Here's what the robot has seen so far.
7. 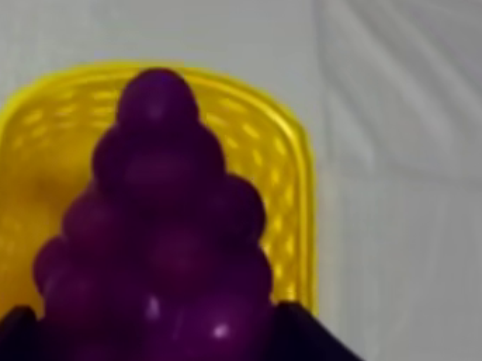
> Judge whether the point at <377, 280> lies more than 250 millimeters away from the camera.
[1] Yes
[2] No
1
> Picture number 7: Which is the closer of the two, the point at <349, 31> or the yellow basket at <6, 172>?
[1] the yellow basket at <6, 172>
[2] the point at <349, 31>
1
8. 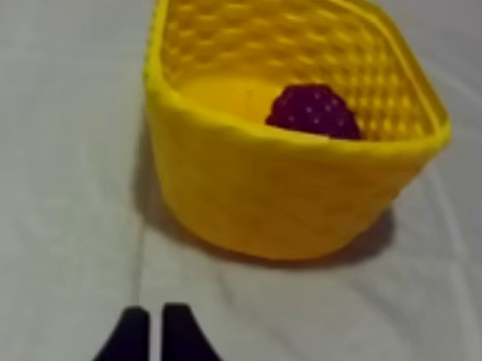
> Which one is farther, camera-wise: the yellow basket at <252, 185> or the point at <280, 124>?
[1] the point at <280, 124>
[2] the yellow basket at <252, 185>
1
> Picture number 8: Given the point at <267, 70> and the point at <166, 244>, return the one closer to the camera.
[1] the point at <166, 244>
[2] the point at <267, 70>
1
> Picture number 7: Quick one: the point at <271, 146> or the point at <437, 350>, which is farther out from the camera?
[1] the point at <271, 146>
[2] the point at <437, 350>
2
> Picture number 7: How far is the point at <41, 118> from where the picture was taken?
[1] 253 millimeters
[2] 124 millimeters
1
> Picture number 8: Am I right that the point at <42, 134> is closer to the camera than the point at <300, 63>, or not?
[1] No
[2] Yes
2
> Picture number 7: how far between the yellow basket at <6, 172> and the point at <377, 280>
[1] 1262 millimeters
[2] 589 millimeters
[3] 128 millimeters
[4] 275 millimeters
4
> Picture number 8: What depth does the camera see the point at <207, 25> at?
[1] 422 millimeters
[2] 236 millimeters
1
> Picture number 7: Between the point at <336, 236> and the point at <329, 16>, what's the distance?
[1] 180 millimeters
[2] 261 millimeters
1
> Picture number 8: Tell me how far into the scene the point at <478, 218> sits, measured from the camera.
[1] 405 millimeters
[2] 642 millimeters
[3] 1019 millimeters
1
